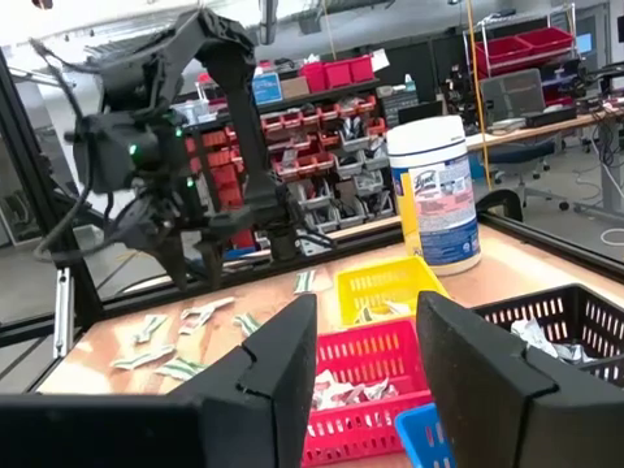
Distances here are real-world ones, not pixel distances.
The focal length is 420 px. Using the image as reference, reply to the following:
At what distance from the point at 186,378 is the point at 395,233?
446 millimetres

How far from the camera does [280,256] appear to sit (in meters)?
0.76

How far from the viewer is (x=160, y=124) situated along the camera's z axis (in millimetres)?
468

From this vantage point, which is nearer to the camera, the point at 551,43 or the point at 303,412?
the point at 303,412

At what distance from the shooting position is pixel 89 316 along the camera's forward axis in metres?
0.73

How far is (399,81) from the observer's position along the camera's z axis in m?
4.32

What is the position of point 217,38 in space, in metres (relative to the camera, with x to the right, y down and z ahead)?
(-0.137, -0.285, 0.618)

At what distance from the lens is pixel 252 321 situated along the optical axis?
1.930 feet

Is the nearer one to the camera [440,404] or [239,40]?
[440,404]

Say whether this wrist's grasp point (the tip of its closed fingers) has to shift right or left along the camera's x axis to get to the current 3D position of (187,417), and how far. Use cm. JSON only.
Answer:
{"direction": "left", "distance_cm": 2.4}

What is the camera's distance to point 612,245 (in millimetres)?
2278

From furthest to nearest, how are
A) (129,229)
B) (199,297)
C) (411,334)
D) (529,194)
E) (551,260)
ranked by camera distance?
(529,194) → (199,297) → (551,260) → (129,229) → (411,334)

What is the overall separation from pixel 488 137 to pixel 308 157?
98.7cm

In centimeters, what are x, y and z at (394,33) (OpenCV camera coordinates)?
(84.0, -203.9, 426.3)

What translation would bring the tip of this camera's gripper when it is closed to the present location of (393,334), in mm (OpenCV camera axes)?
(62, 74, 280)

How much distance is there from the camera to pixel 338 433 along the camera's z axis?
301mm

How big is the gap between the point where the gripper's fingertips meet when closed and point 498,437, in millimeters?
48

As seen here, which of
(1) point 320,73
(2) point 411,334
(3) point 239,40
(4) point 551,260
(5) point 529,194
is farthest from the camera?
(5) point 529,194

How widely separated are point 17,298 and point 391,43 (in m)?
3.99

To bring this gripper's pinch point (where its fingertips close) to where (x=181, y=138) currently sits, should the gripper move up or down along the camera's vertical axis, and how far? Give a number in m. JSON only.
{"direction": "up", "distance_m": 0.128}

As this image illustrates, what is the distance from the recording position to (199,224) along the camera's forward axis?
0.49 meters

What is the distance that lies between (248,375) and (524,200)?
12.348 feet

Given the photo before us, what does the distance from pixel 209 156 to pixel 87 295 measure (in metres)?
1.99

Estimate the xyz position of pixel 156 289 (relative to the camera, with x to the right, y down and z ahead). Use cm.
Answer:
(-28.7, 10.2, 78.8)

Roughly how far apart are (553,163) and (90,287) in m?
4.36

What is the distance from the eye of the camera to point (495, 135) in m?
2.29

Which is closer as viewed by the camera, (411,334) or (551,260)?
(411,334)
